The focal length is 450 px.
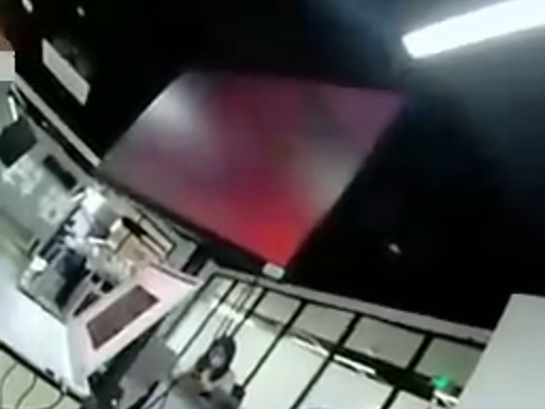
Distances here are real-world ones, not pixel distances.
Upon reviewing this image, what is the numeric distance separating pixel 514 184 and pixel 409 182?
0.804 m

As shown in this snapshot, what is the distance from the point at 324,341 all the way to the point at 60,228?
12.776 feet

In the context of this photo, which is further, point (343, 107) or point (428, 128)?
point (428, 128)

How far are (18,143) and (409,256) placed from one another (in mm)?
3398

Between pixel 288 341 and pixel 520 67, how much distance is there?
4.256 meters

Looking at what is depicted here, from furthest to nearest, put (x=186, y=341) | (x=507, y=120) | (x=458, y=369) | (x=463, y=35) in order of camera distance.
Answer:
(x=186, y=341) → (x=458, y=369) → (x=507, y=120) → (x=463, y=35)

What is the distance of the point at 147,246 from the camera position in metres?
6.185

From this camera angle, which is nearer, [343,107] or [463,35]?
[343,107]

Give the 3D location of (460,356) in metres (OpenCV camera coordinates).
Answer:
(1.693, 1.352, 3.646)

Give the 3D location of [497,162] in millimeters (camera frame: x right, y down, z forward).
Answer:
(1323, -270, 2442)

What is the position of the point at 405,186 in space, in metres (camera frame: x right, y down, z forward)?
(0.947, -0.138, 3.132)

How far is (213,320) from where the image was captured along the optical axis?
6393 millimetres

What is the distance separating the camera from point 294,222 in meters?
0.620

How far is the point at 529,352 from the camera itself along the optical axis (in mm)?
2496

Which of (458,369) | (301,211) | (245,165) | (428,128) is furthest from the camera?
(458,369)

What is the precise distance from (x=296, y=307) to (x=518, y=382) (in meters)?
3.498

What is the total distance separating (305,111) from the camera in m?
0.777

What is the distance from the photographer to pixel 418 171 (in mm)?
2955

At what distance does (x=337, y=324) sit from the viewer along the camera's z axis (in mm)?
5001

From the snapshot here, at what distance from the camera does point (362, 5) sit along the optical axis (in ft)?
7.379

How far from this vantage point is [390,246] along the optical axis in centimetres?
374.6

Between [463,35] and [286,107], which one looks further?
[463,35]

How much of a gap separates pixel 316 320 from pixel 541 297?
2968 mm
